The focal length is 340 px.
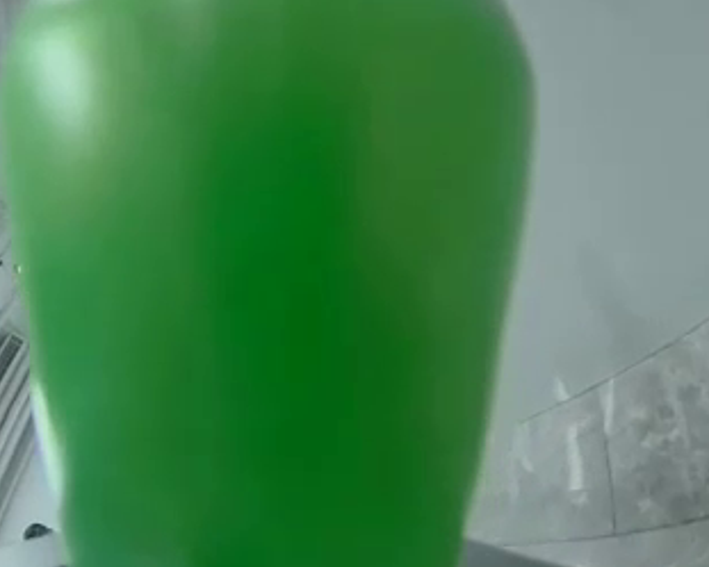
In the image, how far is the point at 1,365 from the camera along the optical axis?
74.92 inches

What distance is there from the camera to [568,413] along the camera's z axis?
0.504 metres

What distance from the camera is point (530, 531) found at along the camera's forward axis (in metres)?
0.461

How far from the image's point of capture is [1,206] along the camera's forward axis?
76.27 inches

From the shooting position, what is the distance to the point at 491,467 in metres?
0.608

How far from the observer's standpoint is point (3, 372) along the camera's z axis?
1.912 metres

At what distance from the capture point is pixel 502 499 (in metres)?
0.546

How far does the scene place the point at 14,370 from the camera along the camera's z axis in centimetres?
204.6

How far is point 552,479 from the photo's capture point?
1.558ft
